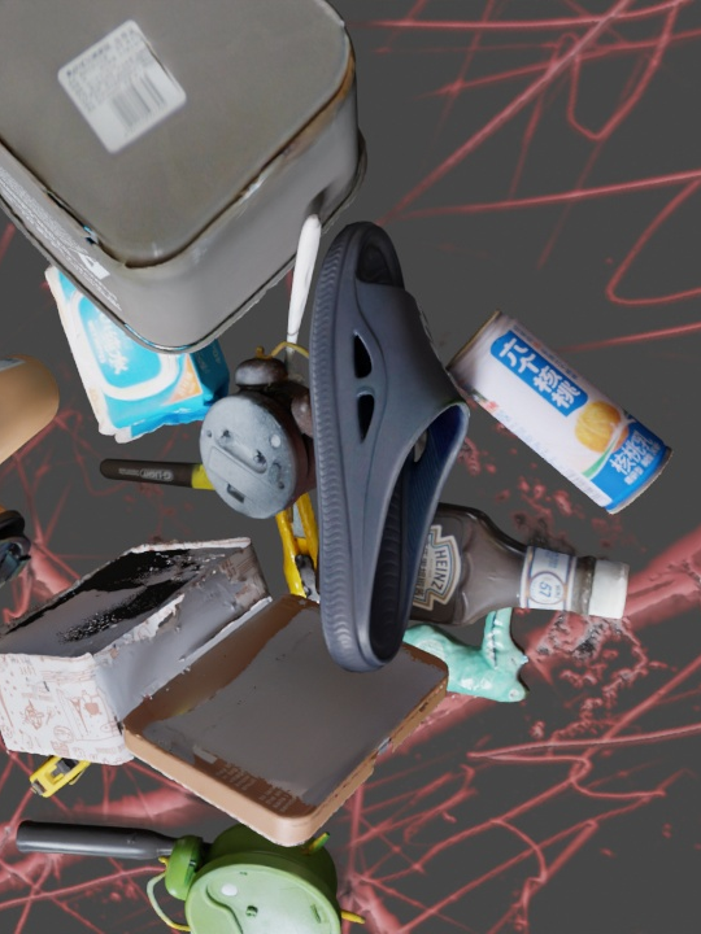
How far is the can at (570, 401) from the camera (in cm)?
72.3
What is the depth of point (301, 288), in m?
0.718
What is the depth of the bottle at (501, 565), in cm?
77.7
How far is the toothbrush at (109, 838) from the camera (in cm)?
96.4
